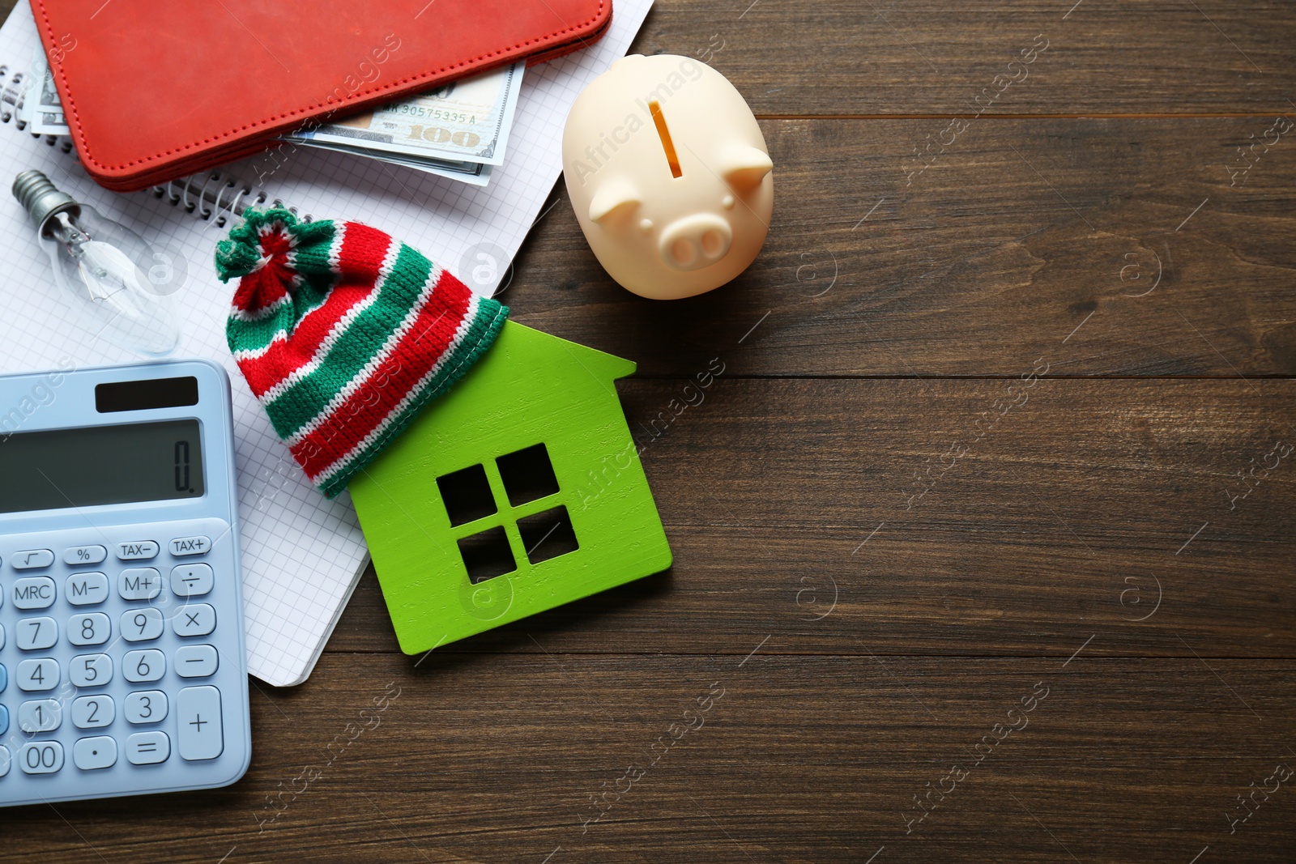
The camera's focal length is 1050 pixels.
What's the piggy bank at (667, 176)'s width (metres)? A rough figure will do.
About 0.09 m, judging by the image.
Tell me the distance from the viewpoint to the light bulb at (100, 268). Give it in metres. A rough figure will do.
0.42 m or so.
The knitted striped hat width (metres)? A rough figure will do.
About 0.10 m, judging by the image.
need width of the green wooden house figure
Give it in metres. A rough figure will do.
That'd be about 0.10 m.
